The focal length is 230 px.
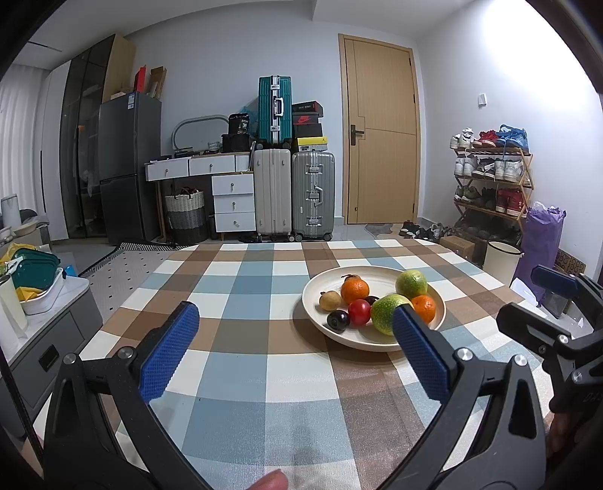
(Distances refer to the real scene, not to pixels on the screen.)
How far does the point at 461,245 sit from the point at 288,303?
1503 millimetres

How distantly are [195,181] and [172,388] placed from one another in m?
2.167

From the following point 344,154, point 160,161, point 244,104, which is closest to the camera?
point 160,161

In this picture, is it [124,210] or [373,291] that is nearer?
[373,291]

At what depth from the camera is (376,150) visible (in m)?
2.243

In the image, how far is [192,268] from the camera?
1.399 ft

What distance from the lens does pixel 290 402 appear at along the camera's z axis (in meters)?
0.165

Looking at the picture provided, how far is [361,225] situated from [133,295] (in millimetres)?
2336

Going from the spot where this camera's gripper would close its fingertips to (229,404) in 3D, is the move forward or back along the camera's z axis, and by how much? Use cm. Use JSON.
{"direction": "forward", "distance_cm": 2.8}

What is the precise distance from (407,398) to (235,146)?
1.913 metres

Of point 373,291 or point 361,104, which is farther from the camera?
point 361,104

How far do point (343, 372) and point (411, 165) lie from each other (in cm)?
264.0

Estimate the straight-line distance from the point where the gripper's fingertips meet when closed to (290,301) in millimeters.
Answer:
207

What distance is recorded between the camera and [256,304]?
1.046 ft

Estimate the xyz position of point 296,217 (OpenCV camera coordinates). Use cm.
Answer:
(0.8, -15.2, 190.0)

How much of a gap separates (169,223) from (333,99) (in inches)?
79.65

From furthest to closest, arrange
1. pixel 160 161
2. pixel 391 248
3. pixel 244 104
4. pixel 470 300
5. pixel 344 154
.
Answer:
pixel 344 154, pixel 244 104, pixel 160 161, pixel 391 248, pixel 470 300

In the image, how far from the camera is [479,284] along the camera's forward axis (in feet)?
1.094

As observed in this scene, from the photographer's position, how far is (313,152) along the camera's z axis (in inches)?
69.47

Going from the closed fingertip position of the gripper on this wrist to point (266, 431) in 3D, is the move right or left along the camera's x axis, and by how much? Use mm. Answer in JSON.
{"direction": "left", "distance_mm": 23}

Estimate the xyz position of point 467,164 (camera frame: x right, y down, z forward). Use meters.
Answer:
(1.256, -0.519, 1.286)

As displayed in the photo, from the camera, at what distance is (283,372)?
200 mm

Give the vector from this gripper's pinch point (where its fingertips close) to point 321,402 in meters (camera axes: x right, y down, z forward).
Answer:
(0.023, 0.111, 0.033)

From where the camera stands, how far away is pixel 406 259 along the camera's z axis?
471mm

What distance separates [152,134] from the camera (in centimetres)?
180.3

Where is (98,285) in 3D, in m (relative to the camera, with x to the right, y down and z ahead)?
(-1.300, 0.329, 1.095)

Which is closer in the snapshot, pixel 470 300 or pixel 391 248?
pixel 470 300
